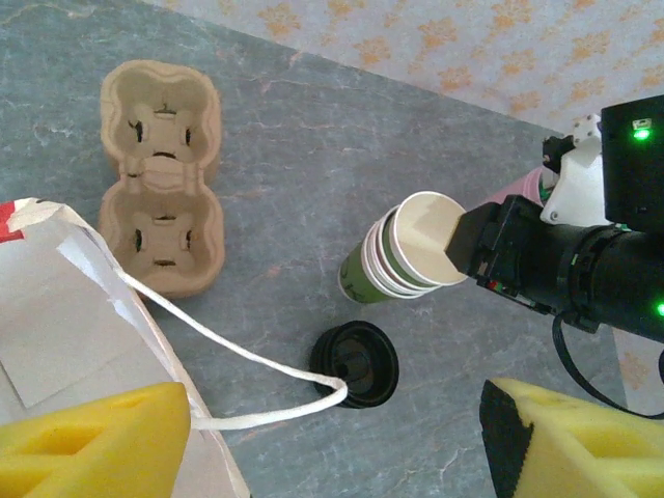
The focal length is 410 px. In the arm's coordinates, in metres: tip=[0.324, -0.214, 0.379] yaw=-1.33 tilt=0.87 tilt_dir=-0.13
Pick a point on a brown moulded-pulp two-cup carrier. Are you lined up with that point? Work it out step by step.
Brown moulded-pulp two-cup carrier: at (161, 176)
Going straight down, the gripper lands at: (193, 395)
Gap right in the image ≈ -0.055 m
Gap up in the image ≈ 0.187 m
Image right, in the arm's axes = (cos(yaw), sin(yaw)) = (cos(-1.33), sin(-1.33)) = (0.238, -0.971)
Image up, in the arm's axes = (-sin(yaw), cos(yaw)) = (0.971, 0.238)
Move = gap right × image right + gap up × image up = -0.055 × (0.238, -0.971) + 0.187 × (0.971, 0.238) = (0.168, 0.098) m
Goal = tip + move = (0.324, -0.214) + (0.168, 0.098) = (0.492, -0.116) m
Length of the move = √(0.168² + 0.098²) = 0.194 m
Lined up (within 0.02 m)? 0.194 ≥ 0.02, so no
